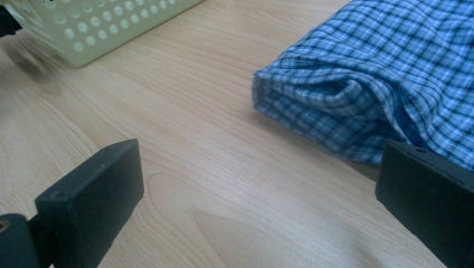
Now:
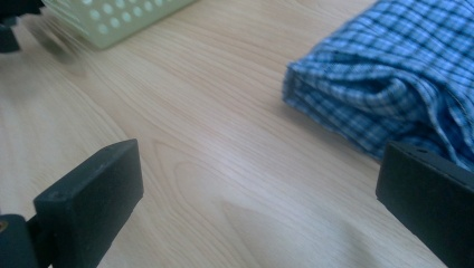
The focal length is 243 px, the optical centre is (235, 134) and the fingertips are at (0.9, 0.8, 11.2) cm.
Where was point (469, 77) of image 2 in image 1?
[424, 77]
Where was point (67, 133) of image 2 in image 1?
[39, 151]
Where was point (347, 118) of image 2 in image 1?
[313, 121]
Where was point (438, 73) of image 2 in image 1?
[393, 73]
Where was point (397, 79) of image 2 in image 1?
[352, 80]
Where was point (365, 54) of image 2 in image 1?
[324, 58]
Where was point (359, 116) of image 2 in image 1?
[325, 118]
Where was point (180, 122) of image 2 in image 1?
[154, 134]
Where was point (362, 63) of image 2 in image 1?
[323, 67]
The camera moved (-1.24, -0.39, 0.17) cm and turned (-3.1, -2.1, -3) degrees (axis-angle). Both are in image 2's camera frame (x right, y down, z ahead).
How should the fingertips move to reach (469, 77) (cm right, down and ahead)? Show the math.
Same point in image 1: (424, 77)
Lens distortion: small
Without the rotation = (424, 77) rotated by (3.1, 2.1, 3) degrees = (445, 72)
Parallax in x = 445 - 469 = -24 px
Pixels from centre = 445 - 235 = 210 px
Depth = (focal length * move right - pixels from centre * move ahead) / parallax = (243 * (-1.24) - 210 * 0.17) / (-24) = (-301.32 - 35.7) / (-24) = -337.02 / (-24) = 14.0 cm
Right of the camera = (x - centre x) * depth / focal length = (469 - 235) * 14.0 / 243 = 13.5 cm
Down from the camera = (y - centre y) * depth / focal length = (77 - 134) * 14.0 / 243 = -3.3 cm
Offset = (right, down, depth) - fingertips = (13.5, -3.3, 14.0) - (0.9, 0.8, 11.2) = (12.6, -4.1, 2.8) cm
Between the fingers? no
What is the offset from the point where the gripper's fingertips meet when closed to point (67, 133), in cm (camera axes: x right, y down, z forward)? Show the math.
Same point in image 1: (39, 151)
Lens distortion: small
Without the rotation = (39, 151) rotated by (3.1, 2.1, 3) degrees = (53, 128)
Parallax in x = 53 - 67 = -14 px
Pixels from centre = 53 - 235 = -182 px
Depth = (focal length * move right - pixels from centre * move ahead) / parallax = (243 * (-1.24) - (-182) * 0.17) / (-14) = (-301.32 - (-30.94)) / (-14) = -270.38 / (-14) = 19.3 cm
Right of the camera ~ -13.5 cm
Down from the camera ~ -0.1 cm
Offset = (right, down, depth) - fingertips = (-13.5, -0.1, 19.3) - (0.9, 0.8, 11.2) = (-14.4, -0.9, 8.1) cm
Between the fingers? no
